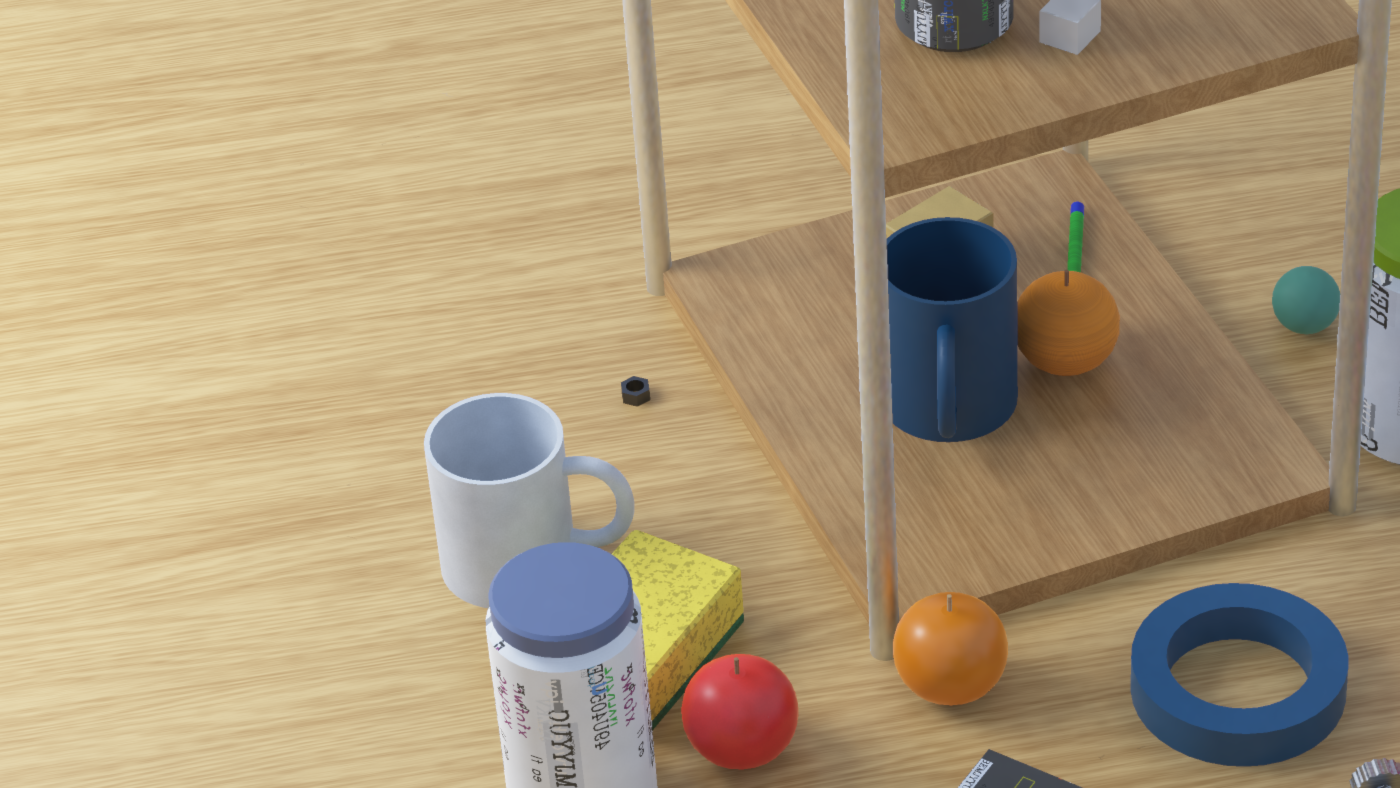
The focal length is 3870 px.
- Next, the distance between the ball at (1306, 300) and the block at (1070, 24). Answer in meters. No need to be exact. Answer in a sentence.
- I get 0.4m.
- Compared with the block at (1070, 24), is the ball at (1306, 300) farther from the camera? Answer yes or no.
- Yes.
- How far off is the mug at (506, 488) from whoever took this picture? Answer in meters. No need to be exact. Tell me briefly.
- Close to 2.1m.
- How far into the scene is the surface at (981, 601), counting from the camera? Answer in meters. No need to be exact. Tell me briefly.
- Depth: 2.0m.
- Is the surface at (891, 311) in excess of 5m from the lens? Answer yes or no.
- No.
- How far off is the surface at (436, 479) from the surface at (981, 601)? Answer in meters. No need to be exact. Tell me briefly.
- About 0.3m apart.
